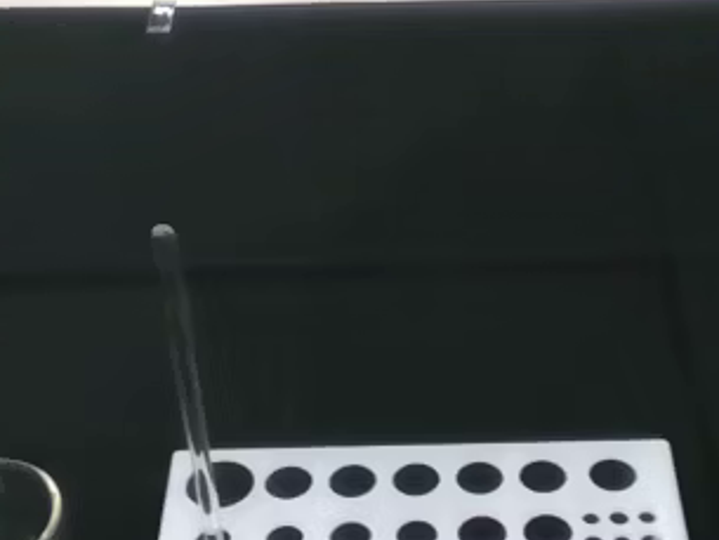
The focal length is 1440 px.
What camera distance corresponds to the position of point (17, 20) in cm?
115.4

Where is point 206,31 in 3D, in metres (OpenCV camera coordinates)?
(-0.117, -0.184, 1.132)

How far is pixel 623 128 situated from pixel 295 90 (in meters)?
0.24

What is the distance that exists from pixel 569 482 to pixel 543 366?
0.19 metres

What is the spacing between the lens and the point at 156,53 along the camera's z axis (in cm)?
110.9

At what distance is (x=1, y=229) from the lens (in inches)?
37.13

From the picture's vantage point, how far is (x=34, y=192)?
38.35 inches

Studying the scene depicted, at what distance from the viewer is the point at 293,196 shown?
0.96 m

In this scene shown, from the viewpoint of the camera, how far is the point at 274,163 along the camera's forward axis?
99.1 cm

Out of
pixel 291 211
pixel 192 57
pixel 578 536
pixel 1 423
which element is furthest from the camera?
pixel 192 57

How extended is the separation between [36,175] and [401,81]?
0.886ft

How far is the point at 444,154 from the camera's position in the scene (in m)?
0.99

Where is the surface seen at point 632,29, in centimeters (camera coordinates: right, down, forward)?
(21.3, -18.8, 111.6)

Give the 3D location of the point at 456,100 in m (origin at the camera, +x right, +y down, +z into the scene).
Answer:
(0.070, -0.124, 1.047)

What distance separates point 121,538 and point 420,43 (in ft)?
1.68

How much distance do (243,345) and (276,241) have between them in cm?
9.9

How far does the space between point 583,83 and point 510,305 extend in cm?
26.0

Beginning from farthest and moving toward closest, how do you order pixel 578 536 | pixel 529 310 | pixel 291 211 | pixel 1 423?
pixel 291 211
pixel 529 310
pixel 1 423
pixel 578 536

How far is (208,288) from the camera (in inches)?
35.09

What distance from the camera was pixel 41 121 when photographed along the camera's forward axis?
1.04 metres

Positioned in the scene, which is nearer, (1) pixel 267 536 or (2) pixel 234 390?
(1) pixel 267 536

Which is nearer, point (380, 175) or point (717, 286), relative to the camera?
point (717, 286)
